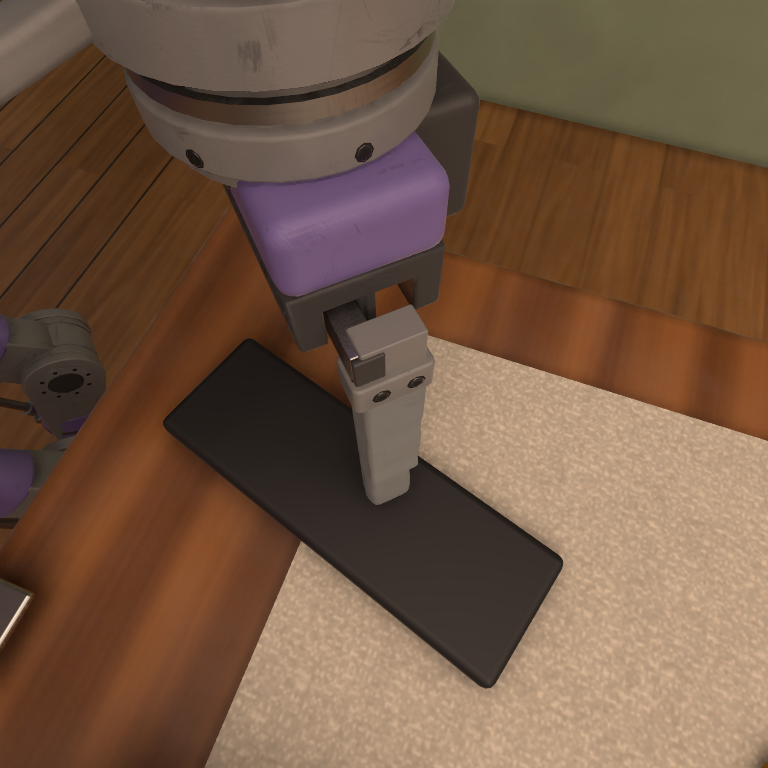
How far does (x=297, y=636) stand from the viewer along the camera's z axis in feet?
0.705

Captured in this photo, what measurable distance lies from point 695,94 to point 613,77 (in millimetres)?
206

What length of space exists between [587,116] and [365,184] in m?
1.684

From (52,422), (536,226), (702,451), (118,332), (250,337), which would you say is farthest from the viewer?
(536,226)

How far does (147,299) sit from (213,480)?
3.760ft

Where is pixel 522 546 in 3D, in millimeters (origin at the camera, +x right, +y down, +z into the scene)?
(57, 67, 223)

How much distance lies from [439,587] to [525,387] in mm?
104

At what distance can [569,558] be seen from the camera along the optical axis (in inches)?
9.00

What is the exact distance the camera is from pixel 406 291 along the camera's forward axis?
5.38 inches

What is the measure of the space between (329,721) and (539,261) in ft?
4.130

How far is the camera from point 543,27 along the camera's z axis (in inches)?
53.64

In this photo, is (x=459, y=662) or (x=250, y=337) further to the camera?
(x=250, y=337)

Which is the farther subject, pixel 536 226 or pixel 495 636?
pixel 536 226

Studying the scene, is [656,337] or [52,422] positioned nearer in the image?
[656,337]

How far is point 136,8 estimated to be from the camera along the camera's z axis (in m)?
0.076

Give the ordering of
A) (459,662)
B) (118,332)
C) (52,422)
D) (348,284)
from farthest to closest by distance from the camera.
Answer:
(118,332), (52,422), (459,662), (348,284)

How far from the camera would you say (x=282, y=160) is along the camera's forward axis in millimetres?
98

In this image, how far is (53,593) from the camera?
227mm

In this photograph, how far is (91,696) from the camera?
8.29 inches

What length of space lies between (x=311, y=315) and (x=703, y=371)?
0.237m

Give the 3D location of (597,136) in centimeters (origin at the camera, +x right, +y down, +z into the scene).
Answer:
(59.9, -69.4, 151.7)

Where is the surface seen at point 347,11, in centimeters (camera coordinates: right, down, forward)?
(-0.5, -5.3, 7.7)

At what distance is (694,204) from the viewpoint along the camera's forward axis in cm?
140.3
